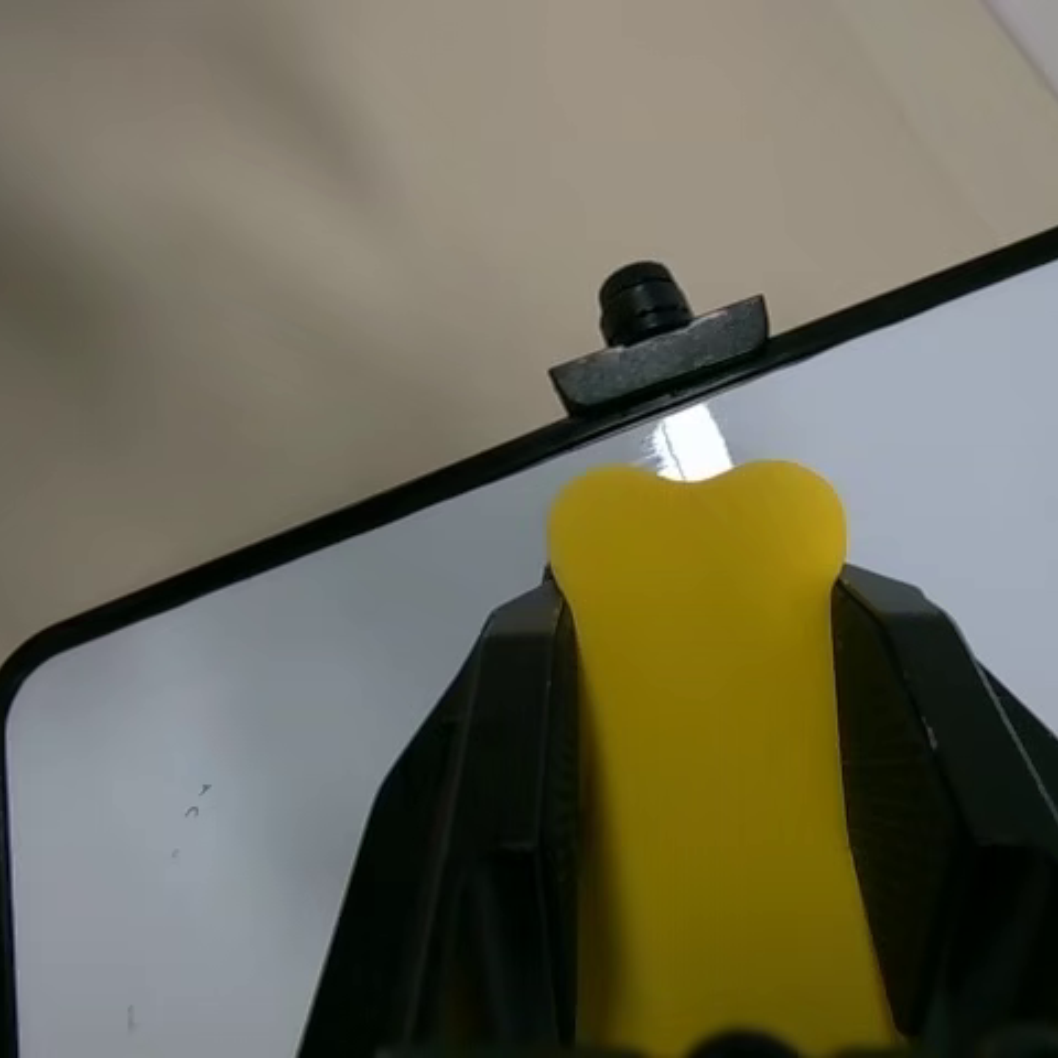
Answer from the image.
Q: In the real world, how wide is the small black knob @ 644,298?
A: 1.1 cm
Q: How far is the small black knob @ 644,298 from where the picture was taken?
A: 11.5 cm
